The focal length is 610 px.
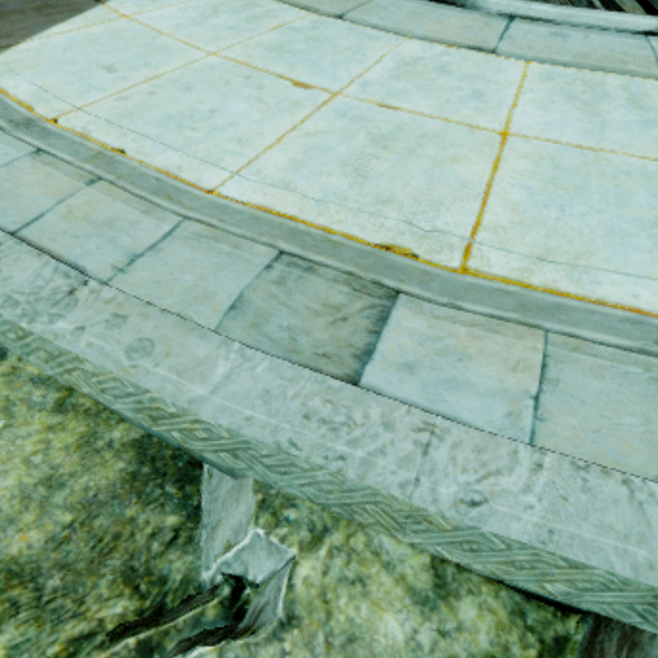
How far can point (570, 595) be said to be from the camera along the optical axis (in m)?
1.48

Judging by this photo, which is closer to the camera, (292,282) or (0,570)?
(292,282)

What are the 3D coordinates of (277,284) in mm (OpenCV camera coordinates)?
(-176, -158, 2034)

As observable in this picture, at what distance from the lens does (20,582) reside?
217 centimetres

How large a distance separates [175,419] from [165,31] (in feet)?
9.35

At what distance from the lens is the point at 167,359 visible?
65.7 inches

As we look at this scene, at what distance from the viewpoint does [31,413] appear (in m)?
2.65

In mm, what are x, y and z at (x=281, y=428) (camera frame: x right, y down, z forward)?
(-121, 233, 1543)

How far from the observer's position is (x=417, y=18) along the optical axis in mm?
3856

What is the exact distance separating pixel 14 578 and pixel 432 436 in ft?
5.16

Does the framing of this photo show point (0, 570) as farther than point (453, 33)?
No

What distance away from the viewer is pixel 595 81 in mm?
3280

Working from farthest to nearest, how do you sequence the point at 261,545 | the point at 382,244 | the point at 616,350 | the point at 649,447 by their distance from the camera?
1. the point at 382,244
2. the point at 261,545
3. the point at 616,350
4. the point at 649,447

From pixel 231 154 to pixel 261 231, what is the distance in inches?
22.1

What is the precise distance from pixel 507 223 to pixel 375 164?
622 mm

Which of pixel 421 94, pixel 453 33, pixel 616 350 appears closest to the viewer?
pixel 616 350

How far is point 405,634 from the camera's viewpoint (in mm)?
1952

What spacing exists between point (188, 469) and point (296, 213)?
1159mm

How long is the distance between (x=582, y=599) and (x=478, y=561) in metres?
0.23

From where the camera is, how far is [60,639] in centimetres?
206

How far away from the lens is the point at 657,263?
2217 millimetres

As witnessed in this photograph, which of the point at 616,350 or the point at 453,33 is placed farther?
the point at 453,33

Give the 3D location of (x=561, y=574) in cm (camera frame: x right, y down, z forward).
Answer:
(50, 52, 143)
